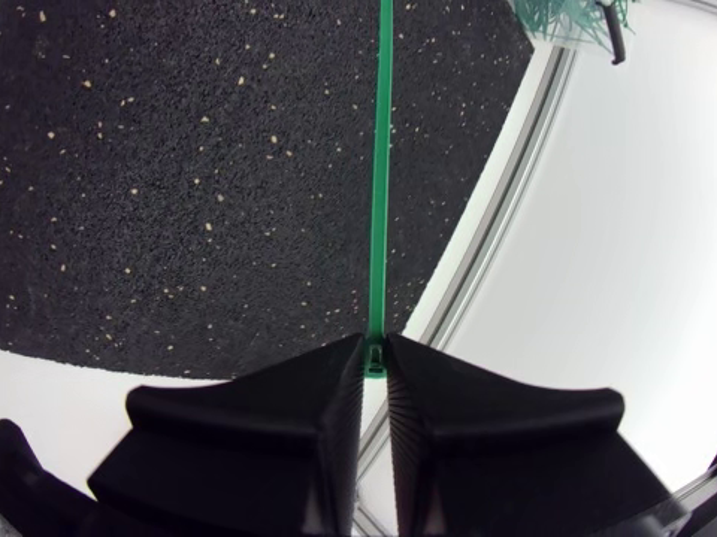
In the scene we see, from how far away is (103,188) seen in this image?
19.6 cm

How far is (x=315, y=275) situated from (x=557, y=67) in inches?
22.13

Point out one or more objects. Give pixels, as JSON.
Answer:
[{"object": "tie", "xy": [384, 178]}]

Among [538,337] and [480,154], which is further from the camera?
[538,337]

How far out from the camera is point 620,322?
388mm

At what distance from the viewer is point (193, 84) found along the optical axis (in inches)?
8.01

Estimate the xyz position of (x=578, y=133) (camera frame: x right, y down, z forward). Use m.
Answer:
(0.386, -0.236, 0.472)

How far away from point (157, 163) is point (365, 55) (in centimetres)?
20.7

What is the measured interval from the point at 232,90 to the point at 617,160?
55.9cm

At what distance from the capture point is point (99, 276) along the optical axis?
8.61 inches

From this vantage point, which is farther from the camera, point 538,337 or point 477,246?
point 477,246

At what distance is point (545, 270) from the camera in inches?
19.31

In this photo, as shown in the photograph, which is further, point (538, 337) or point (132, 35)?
point (538, 337)

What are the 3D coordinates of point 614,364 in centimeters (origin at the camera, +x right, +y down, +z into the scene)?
(37.3, 14.9, 38.2)

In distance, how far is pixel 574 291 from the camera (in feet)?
1.48

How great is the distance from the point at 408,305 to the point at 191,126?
37.1 cm

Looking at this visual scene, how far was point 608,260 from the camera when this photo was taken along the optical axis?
417 mm

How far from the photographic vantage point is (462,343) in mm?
575
